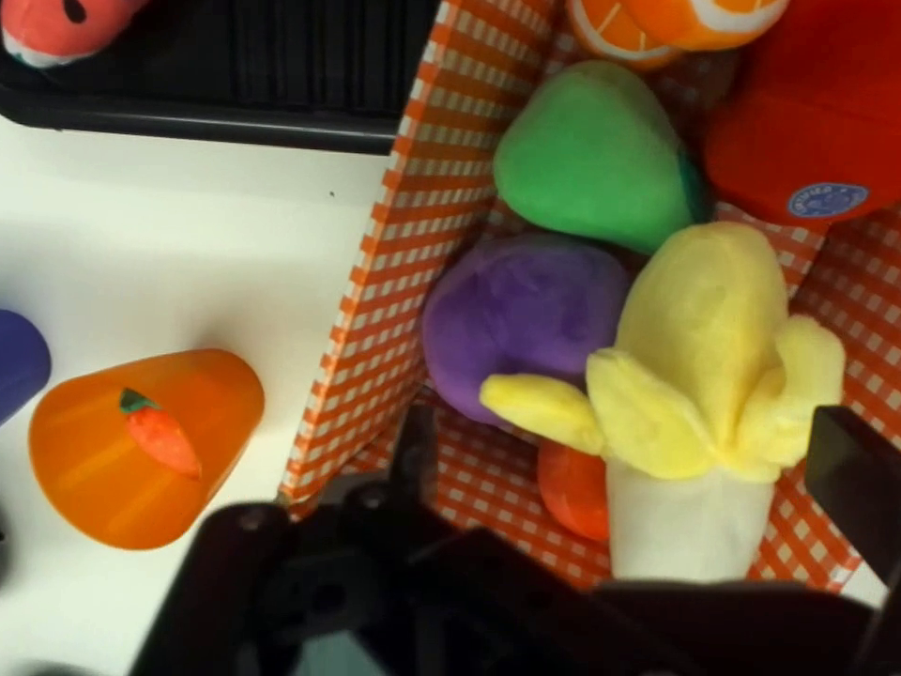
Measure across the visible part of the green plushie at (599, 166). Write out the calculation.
Actual size: about 5.8 cm
Edge pixels: (523, 218), (668, 119)
Size in the image = sqrt((668 - 523)^2 + (218 - 119)^2) = 176 px
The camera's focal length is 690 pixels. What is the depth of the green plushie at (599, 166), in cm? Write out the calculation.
Distance from the camera = focal length * actual size / size in the image = 690 * 5.8 / 176 = 22.7 cm
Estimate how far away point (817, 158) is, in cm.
19.9
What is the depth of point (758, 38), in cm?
20.4
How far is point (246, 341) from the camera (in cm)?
34.3
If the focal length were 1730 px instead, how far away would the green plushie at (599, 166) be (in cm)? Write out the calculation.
Distance from the camera = focal length * actual size / size in the image = 1730 * 5.8 / 176 = 57.0 cm
